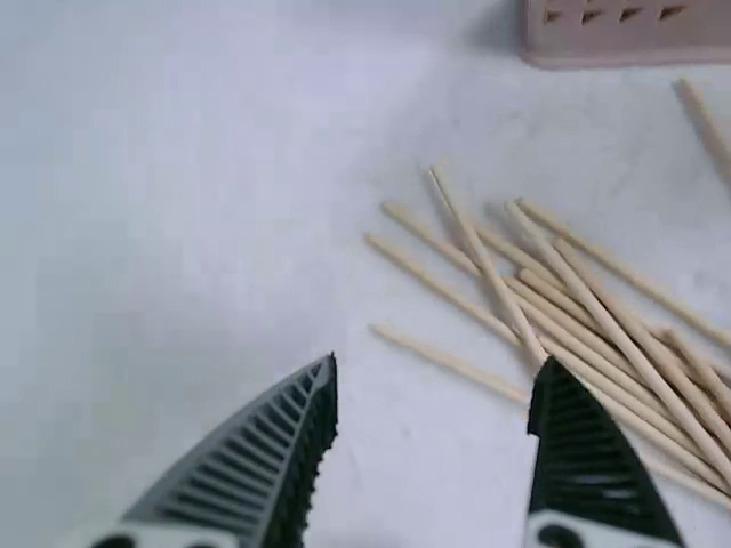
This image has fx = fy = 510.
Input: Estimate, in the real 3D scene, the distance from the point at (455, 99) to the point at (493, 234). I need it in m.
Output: ~0.072 metres
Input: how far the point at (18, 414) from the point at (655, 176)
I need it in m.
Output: ~0.336 metres
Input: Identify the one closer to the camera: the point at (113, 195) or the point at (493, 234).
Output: The point at (493, 234)
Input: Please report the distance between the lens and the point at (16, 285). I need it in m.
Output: ~0.287 metres
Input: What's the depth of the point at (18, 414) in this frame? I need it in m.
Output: ~0.272 metres
